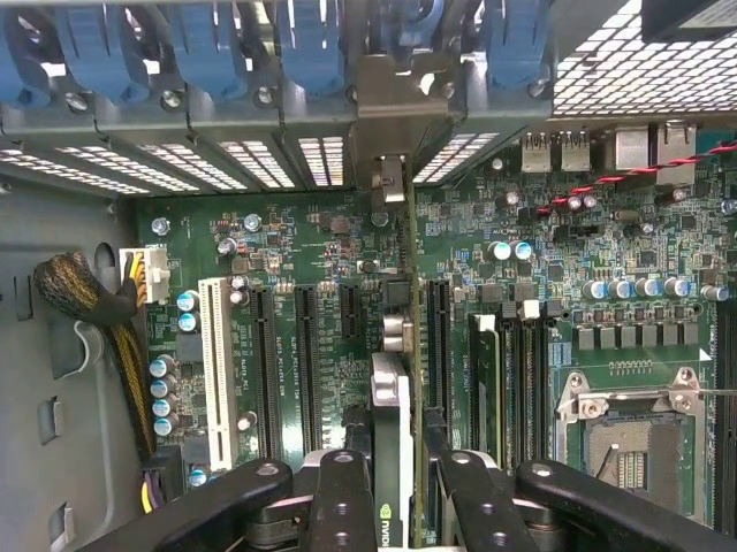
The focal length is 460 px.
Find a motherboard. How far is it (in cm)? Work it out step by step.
Pixel: (567, 324)
Edge pixels: (147, 308), (716, 340)
Size in the image = √((716 - 147)² + (340 - 308)²) = 570 px
Actual size ≈ 27.5 cm
Depth = focal length × actual size / size in the image = 460 × 27.5 / 570 = 22.2 cm
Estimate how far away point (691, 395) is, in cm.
21.8
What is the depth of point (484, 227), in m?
0.213
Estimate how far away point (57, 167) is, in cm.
13.1
